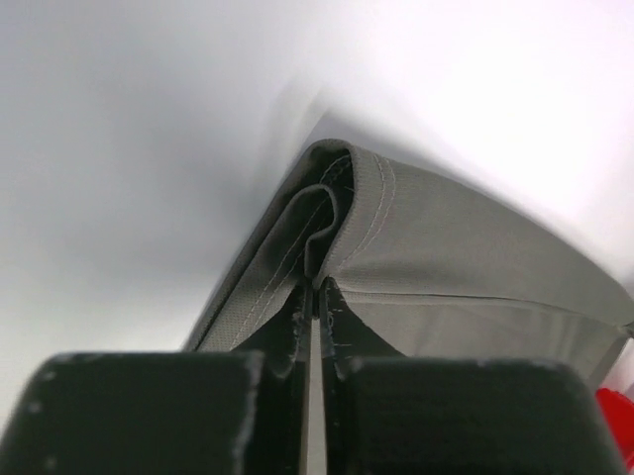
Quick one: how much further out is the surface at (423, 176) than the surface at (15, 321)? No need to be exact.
0.05 m
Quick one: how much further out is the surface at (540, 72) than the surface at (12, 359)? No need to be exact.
0.05 m
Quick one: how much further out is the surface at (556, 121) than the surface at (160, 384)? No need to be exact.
0.16 m
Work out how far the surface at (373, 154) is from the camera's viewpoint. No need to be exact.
0.13 m
